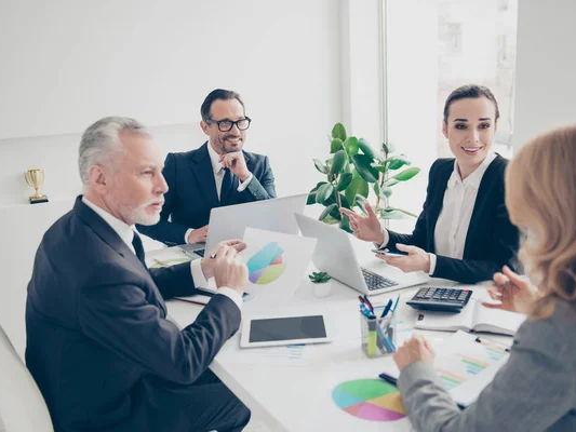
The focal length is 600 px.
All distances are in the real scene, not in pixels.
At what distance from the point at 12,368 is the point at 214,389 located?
23.3 inches

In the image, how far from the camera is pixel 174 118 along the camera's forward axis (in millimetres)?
4095

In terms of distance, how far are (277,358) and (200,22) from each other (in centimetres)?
313

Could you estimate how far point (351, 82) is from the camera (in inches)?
185

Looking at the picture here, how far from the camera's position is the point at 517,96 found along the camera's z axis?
317 cm

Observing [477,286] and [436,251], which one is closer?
[477,286]

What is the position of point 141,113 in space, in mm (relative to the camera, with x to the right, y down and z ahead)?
(-971, -675, 3982)

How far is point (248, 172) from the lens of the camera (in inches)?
117

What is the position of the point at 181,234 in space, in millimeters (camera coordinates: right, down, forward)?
(-491, 87, 2763)

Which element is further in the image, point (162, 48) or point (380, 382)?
point (162, 48)

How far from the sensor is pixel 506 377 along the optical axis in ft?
3.36

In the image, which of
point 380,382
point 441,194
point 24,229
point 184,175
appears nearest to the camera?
point 380,382

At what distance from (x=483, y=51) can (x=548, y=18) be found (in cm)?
113

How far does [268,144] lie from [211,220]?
2407 mm

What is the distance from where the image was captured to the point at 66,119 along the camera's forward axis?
377 cm

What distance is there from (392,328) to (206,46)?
3107 mm

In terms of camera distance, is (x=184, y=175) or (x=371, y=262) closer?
(x=371, y=262)

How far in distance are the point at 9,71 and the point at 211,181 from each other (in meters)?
1.56

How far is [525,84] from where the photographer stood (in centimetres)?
311

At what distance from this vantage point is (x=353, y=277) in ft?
6.53

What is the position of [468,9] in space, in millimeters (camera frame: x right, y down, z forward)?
(1273, -1460, 4201)

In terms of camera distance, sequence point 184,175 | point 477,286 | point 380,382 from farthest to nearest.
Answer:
point 184,175
point 477,286
point 380,382

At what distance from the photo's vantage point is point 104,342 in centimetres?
156
